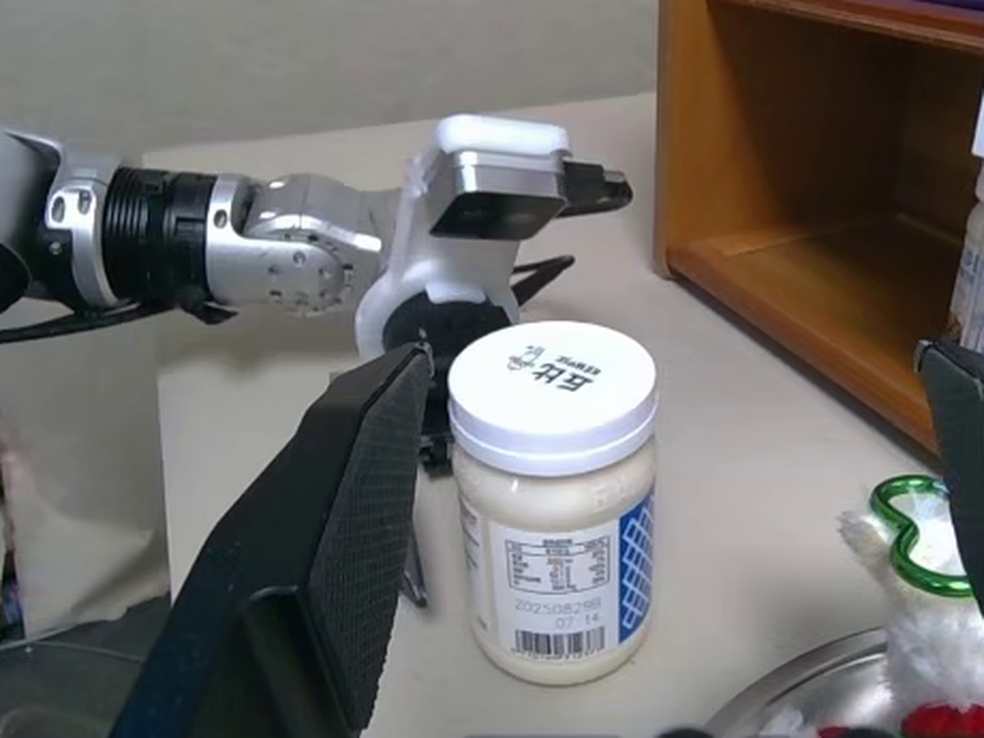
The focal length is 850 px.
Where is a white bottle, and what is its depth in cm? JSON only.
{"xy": [555, 398], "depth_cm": 21.1}
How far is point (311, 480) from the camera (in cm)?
7.7
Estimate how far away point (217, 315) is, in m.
0.348
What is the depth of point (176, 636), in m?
0.063
